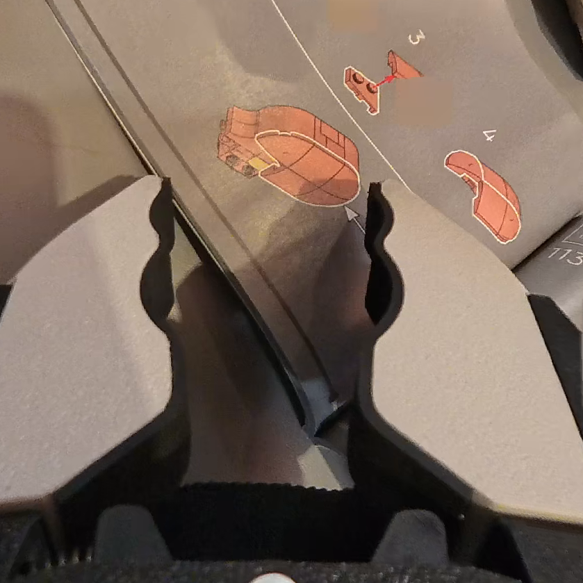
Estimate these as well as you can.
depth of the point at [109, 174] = 14.6 cm.
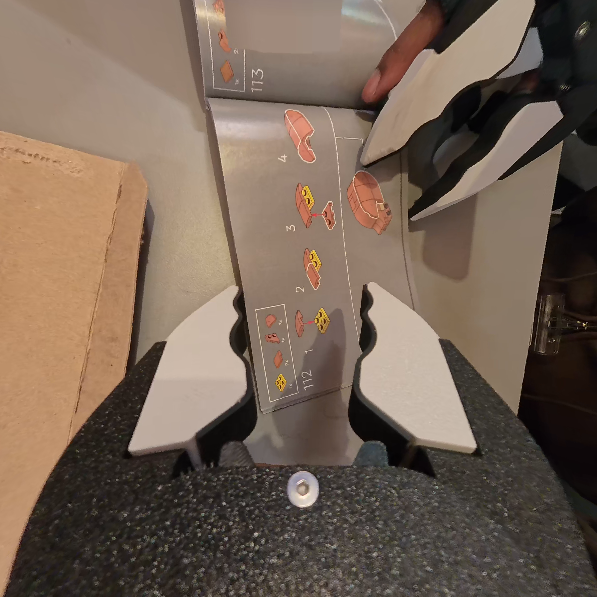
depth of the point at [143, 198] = 13.1 cm.
